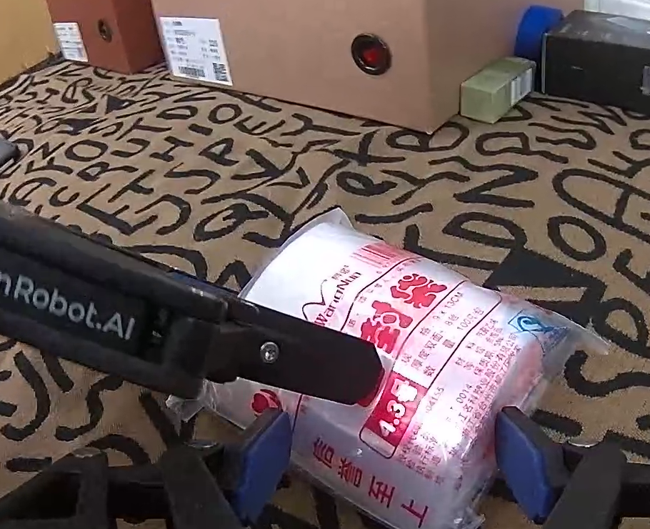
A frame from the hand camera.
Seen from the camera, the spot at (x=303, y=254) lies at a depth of 16.5 cm.
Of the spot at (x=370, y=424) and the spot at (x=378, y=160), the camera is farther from the spot at (x=378, y=160).
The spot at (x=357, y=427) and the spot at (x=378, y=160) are 17.7 cm apart.
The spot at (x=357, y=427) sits 13.6 cm from the camera.
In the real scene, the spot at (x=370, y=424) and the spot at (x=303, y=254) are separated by 5.7 cm, point to point.
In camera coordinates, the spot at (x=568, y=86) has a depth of 30.9 cm.
